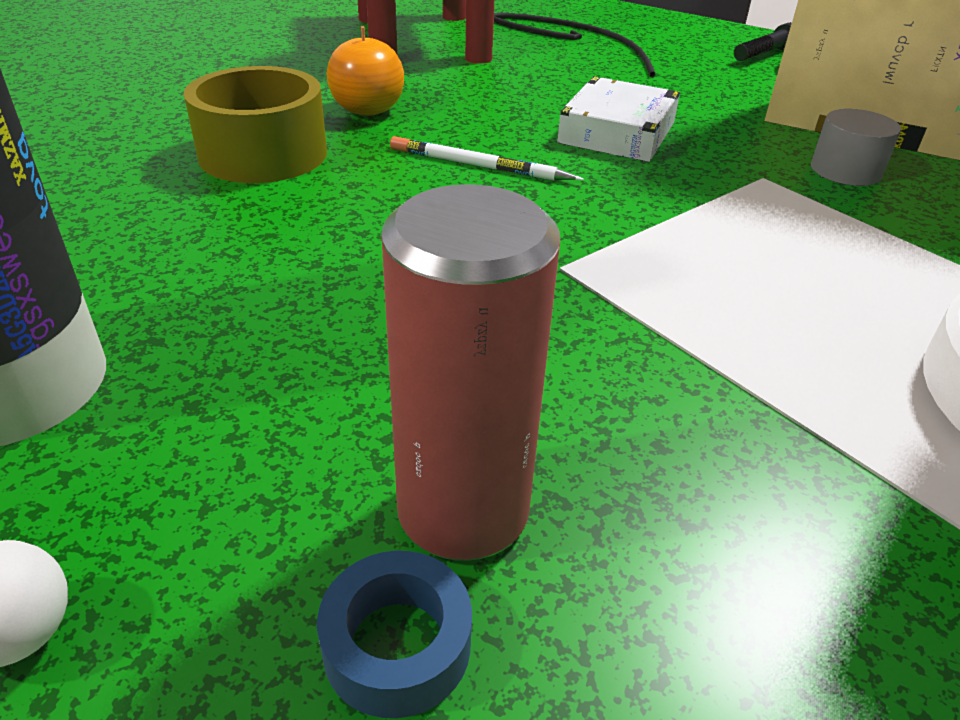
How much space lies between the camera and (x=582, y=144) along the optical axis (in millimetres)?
581

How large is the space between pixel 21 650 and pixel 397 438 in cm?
13.5

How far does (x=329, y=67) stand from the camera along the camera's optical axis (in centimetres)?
59.0

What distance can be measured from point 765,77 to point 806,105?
0.121 metres

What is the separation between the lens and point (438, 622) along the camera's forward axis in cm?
27.0

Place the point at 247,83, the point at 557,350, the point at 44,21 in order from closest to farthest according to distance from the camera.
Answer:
1. the point at 557,350
2. the point at 247,83
3. the point at 44,21

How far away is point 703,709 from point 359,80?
0.492 metres

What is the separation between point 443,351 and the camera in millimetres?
224

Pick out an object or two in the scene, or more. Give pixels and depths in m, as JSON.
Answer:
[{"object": "can", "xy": [467, 362], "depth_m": 0.225}]

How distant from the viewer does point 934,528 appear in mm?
312

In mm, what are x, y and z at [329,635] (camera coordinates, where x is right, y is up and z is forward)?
(-48, -89, 246)

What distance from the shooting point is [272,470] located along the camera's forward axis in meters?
0.324

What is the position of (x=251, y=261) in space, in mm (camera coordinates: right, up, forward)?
(-134, 58, 448)

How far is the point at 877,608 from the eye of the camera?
28.2 centimetres

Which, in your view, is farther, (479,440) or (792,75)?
(792,75)

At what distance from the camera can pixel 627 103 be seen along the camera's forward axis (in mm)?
586

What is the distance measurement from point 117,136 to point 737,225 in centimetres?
45.3
